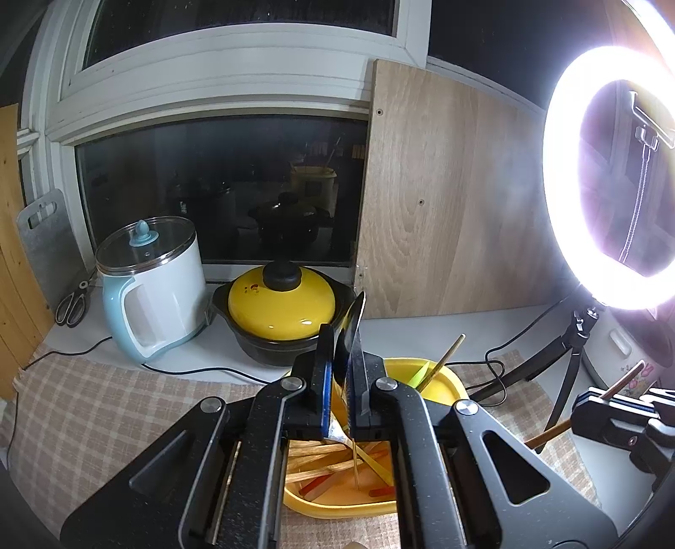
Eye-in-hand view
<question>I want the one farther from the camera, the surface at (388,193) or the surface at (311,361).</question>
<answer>the surface at (388,193)</answer>
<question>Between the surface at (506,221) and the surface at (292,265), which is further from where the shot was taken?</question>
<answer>the surface at (506,221)</answer>
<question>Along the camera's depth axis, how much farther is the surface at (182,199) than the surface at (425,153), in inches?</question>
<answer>3.1 inches</answer>
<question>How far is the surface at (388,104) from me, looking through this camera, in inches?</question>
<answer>11.6 inches</answer>
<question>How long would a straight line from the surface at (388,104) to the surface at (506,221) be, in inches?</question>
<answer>11.4 inches</answer>
